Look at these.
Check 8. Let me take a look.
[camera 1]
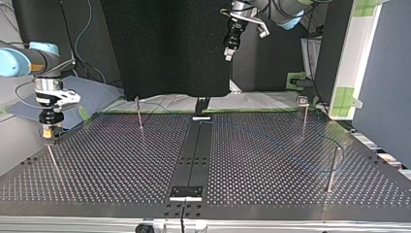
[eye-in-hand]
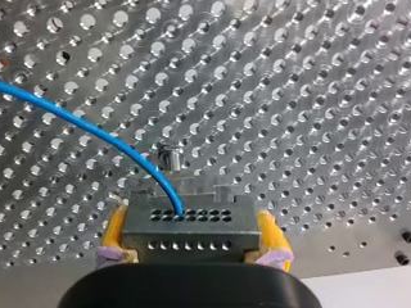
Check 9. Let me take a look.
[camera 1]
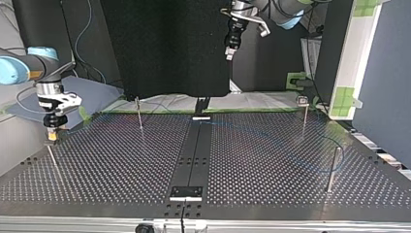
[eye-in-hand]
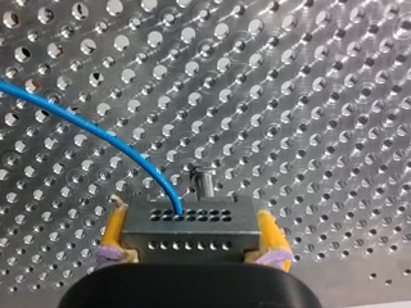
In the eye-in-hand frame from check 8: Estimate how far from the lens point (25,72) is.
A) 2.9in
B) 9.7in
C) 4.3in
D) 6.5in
B)

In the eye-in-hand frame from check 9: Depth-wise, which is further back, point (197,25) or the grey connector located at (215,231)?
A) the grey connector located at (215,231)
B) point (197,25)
B)

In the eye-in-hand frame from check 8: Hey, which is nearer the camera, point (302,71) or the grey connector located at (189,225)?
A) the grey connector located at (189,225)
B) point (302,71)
A)

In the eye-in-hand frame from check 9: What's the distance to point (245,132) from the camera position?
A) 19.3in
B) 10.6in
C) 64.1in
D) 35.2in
B)

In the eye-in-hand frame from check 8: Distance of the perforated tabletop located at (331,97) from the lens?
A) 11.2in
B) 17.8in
A)

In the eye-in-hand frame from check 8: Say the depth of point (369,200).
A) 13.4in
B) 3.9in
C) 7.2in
A)

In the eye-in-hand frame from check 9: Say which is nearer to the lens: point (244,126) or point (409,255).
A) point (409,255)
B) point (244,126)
B)

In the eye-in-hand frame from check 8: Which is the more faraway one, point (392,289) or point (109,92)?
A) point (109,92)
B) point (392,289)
B)

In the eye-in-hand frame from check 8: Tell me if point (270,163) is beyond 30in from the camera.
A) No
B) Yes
A)

